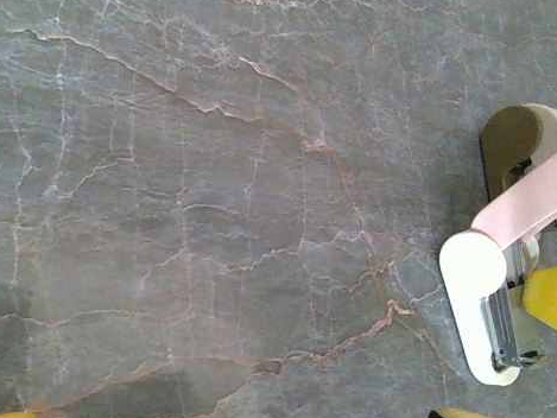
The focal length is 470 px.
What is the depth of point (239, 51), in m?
0.156
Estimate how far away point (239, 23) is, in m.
0.158
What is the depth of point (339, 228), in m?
0.167
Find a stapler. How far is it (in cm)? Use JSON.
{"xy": [546, 163], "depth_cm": 15.5}
